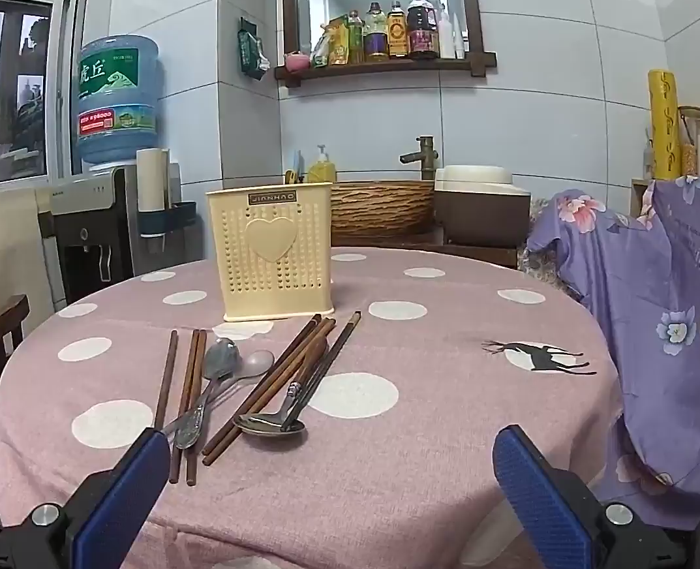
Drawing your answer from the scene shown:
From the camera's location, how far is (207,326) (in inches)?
17.61

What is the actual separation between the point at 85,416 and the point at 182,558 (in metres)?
0.16

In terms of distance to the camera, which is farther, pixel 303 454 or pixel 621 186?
pixel 621 186

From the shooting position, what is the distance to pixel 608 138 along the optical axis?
43.51 inches

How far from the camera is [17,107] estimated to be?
85.5 cm

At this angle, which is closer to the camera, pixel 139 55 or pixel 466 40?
pixel 139 55

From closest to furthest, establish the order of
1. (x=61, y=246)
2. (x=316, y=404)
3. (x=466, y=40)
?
(x=316, y=404) < (x=61, y=246) < (x=466, y=40)

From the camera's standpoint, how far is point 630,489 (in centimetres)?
60.6

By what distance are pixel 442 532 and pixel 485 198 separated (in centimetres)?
76.6

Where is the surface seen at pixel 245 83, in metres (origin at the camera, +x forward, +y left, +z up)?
(1.158, 0.328, 0.657)

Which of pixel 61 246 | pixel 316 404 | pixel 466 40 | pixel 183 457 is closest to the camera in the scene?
pixel 183 457

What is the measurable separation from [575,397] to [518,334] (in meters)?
0.13

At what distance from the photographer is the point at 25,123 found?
35.30 inches

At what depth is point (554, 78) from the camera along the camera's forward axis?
1.11 meters

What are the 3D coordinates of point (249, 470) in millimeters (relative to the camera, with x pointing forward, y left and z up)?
(213, 59, -109)

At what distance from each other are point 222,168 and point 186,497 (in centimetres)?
105.1

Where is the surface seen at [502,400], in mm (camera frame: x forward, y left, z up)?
(279, -116, -86)

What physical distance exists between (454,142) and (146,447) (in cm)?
135.4

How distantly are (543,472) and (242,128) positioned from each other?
1.28m

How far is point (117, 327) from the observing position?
454 mm

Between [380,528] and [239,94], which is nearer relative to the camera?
[380,528]

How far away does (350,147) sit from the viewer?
1369 millimetres

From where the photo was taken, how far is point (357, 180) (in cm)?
139.4
